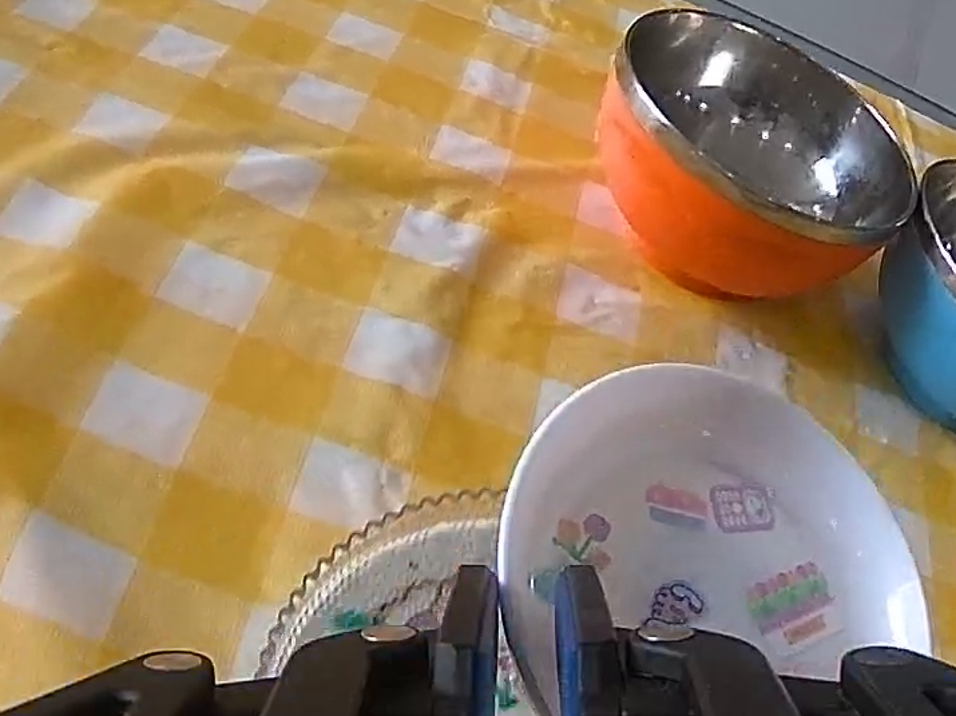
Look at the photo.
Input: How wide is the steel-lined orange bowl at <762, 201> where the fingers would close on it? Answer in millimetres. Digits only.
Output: 107
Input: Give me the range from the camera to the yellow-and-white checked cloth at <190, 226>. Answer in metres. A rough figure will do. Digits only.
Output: 0.30
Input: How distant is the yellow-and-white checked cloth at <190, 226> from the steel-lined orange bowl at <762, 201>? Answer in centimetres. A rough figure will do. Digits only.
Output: 18
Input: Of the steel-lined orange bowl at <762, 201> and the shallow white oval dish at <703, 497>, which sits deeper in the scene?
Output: steel-lined orange bowl
